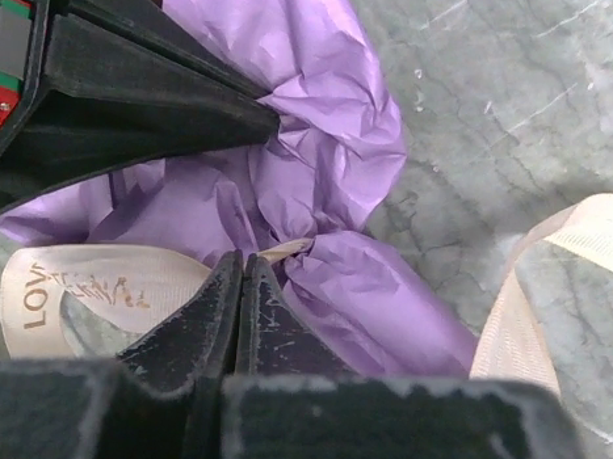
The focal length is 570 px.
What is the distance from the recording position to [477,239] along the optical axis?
186 mm

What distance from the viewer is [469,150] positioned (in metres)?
0.18

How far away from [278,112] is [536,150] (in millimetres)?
81

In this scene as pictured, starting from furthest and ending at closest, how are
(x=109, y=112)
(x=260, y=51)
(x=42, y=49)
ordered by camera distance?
1. (x=260, y=51)
2. (x=109, y=112)
3. (x=42, y=49)

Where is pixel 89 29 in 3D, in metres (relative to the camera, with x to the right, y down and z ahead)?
(-0.056, -0.052, 0.141)

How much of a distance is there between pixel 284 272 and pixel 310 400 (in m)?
0.15

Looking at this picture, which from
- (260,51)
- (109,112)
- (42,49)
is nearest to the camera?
(42,49)

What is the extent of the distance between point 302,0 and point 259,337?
114 mm

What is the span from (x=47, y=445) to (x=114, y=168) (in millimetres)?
160

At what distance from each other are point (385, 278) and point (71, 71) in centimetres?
10.3

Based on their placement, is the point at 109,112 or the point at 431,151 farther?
the point at 431,151

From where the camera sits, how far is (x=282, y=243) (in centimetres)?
18.4

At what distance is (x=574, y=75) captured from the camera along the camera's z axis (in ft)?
0.57

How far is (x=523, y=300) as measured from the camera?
0.567 ft

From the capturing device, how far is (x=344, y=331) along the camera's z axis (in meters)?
0.18

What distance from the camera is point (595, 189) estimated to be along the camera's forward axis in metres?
0.17

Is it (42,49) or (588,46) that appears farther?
(588,46)

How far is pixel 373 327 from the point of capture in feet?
0.57

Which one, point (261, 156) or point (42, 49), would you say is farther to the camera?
point (261, 156)

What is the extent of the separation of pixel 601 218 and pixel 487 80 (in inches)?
2.11

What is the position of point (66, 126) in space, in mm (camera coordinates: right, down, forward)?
(-68, -29, 154)

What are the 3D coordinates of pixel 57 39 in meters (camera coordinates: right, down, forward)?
(-0.061, -0.047, 0.133)

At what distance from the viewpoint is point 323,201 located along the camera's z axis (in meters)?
0.18
